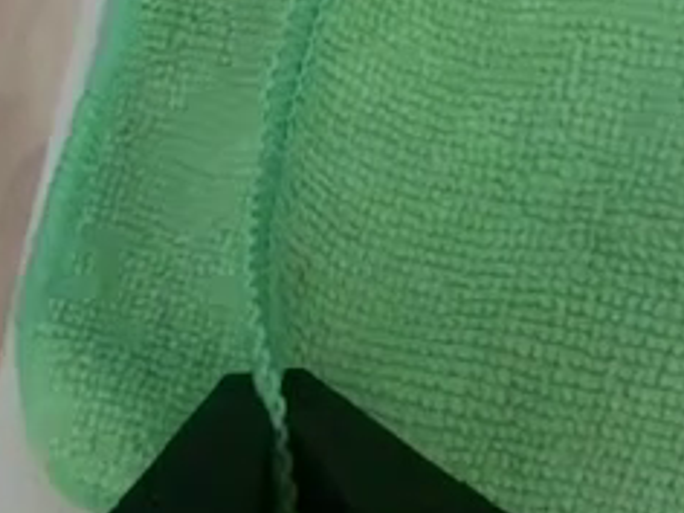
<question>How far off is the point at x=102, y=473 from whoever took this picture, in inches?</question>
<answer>5.1 in</answer>
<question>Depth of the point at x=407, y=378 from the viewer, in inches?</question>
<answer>5.0 in</answer>
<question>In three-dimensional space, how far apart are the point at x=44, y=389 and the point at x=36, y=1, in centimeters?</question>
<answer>6.1 cm</answer>
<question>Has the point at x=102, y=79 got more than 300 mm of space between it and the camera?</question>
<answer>no</answer>
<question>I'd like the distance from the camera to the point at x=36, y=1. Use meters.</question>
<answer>0.143 m</answer>
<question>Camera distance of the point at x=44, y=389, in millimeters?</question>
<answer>132 mm</answer>
